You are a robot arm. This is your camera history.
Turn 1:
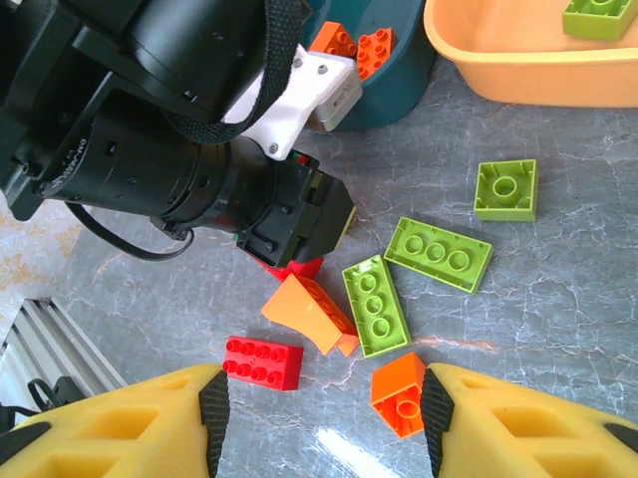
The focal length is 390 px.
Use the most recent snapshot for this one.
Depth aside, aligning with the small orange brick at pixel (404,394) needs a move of 46 millimeters right and 107 millimeters down.
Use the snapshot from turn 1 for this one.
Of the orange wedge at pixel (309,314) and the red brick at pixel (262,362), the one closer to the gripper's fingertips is the orange wedge.
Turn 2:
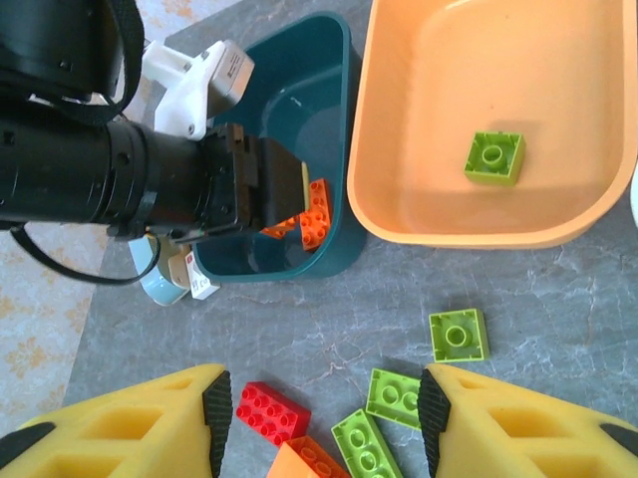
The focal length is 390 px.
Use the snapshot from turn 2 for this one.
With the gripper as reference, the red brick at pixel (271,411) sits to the left.
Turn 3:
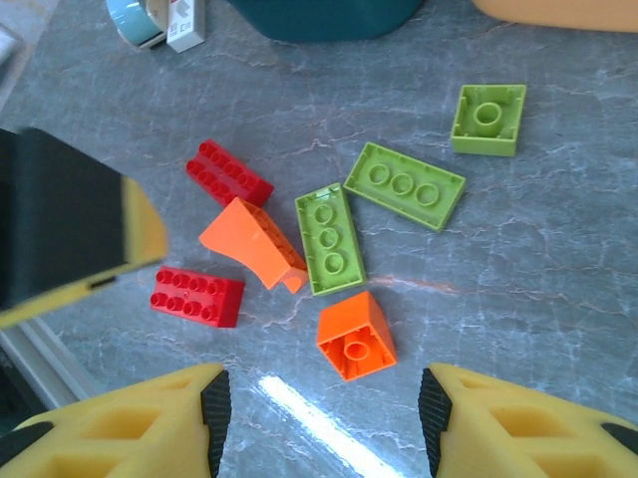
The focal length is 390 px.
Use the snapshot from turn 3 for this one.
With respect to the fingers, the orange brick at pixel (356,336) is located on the right.
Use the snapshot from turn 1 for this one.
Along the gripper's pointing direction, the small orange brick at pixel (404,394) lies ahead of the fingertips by 92 millimeters.
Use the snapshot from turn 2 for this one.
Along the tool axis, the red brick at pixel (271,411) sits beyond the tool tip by 157 millimeters.
